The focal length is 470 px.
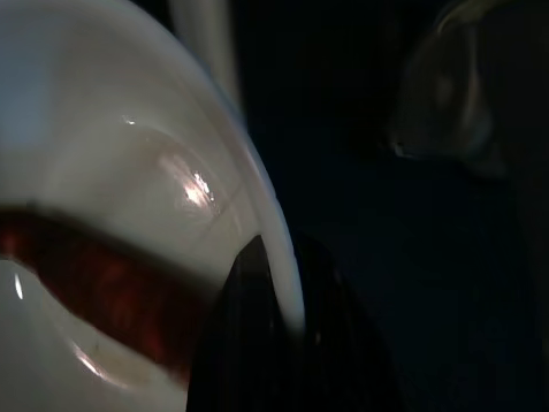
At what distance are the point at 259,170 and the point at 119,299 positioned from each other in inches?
2.56

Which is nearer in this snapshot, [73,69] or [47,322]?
[73,69]

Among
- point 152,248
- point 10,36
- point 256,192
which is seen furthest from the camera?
point 152,248

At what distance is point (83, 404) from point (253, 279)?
99mm

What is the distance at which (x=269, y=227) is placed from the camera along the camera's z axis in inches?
2.91

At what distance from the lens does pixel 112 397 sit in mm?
144

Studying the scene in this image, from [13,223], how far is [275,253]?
0.095m

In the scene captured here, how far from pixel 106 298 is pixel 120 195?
2.9 cm

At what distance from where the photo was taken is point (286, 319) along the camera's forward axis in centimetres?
7.4

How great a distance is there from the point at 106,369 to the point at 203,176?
75mm

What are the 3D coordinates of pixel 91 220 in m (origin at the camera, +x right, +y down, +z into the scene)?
(-0.052, 0.004, 0.132)

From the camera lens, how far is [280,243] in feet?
0.242

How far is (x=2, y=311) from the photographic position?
0.146 m

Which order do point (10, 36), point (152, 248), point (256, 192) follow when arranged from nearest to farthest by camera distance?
point (256, 192) < point (10, 36) < point (152, 248)

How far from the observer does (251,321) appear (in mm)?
72

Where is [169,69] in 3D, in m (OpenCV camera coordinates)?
(-0.017, -0.022, 0.073)

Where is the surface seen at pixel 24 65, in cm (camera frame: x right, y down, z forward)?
(-5.9, -3.4, 10.8)

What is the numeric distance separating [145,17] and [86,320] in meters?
0.093

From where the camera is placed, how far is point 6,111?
0.395ft

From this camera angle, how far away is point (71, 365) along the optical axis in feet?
0.485

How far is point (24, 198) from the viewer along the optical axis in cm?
13.5

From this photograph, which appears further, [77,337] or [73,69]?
[77,337]
